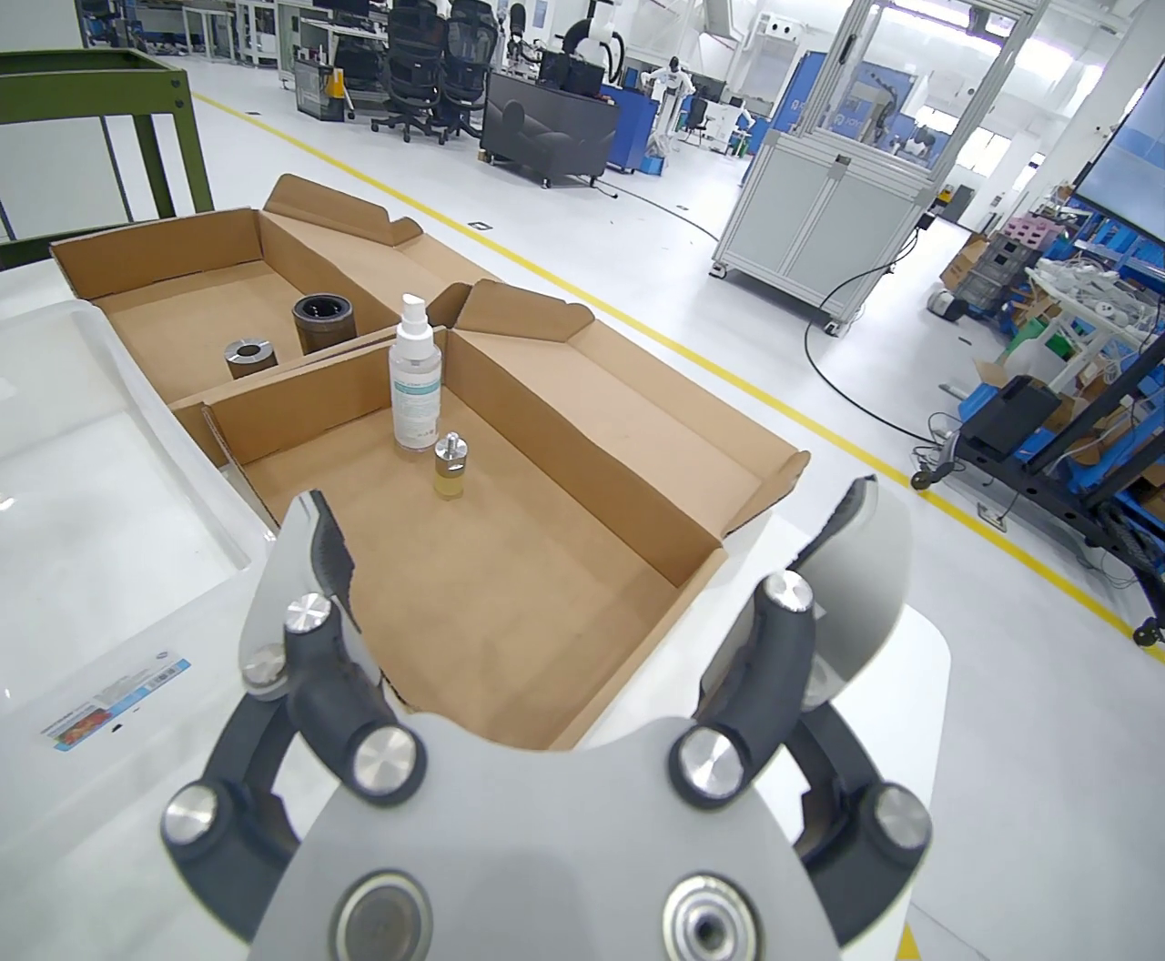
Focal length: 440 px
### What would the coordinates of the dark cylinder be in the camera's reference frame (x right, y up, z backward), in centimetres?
(-22.0, 12.2, -38.0)

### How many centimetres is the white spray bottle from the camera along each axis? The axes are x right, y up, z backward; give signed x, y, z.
(-11.7, 6.7, -33.2)

